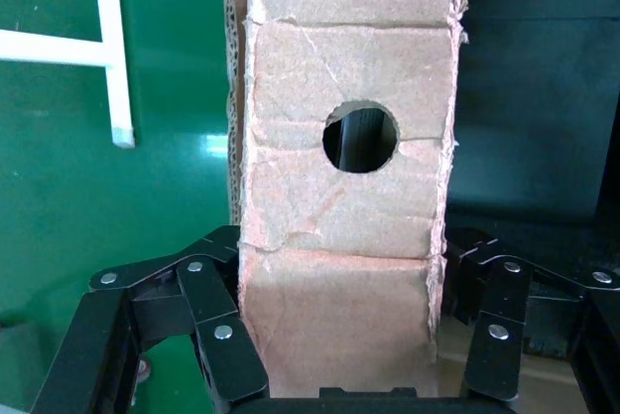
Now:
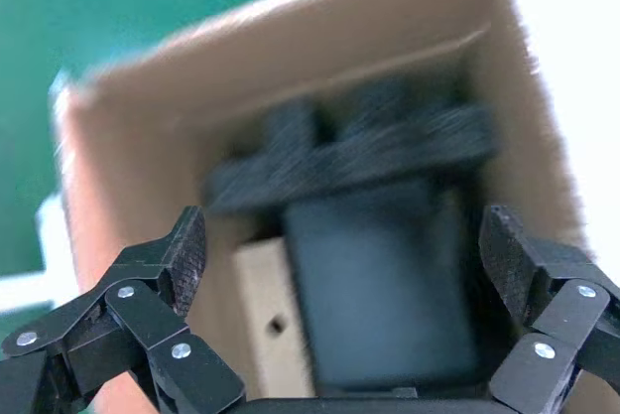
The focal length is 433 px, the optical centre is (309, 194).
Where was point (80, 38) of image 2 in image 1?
out of view
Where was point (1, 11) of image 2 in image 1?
out of view
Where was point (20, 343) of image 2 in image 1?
on the gripper
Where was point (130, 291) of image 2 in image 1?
on the gripper
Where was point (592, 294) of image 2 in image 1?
on the gripper
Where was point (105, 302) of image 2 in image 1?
on the gripper
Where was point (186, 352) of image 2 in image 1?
on the gripper
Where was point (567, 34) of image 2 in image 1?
out of view
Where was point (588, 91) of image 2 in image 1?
out of view
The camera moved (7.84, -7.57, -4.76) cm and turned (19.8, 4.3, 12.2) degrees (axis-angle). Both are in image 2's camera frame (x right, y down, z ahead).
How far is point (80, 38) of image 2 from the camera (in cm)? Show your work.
In image 1: out of view, so can't triangulate
Depth by eye ~ 48.3 cm
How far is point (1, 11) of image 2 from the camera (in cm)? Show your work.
In image 1: out of view, so can't triangulate
Depth by eye ~ 50.4 cm
